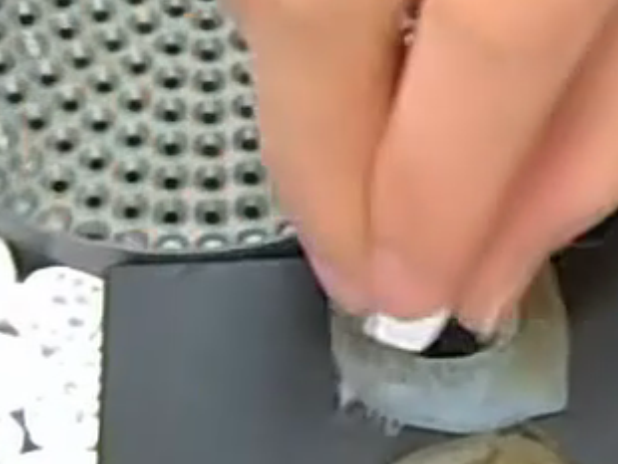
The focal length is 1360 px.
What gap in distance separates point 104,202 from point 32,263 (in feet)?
0.051

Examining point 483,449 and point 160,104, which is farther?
point 160,104

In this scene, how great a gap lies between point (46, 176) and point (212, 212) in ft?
0.096

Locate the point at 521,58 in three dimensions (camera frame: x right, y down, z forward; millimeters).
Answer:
(23, -19, 147)

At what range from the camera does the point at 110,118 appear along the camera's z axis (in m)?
0.242

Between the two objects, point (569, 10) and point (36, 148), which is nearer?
point (569, 10)

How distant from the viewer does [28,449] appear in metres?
0.221

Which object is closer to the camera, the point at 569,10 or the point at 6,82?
the point at 569,10

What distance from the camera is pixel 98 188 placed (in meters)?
0.236

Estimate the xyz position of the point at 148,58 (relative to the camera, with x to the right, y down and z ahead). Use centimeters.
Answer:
(-2.8, -3.1, 24.7)

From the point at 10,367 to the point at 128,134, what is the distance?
0.146 ft

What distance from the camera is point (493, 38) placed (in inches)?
5.79

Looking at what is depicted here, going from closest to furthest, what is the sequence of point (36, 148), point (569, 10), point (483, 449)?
point (569, 10) → point (483, 449) → point (36, 148)

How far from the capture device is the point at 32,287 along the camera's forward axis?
23.3cm

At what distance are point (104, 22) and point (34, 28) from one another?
1.2 cm

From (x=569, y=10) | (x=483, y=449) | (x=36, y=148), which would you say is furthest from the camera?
(x=36, y=148)

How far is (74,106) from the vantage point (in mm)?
244

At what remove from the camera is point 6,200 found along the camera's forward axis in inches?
9.30

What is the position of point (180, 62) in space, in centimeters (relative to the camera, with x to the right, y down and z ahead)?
(-2.3, -3.0, 24.7)

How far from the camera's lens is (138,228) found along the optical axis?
9.14 inches

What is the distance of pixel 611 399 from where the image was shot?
0.284m
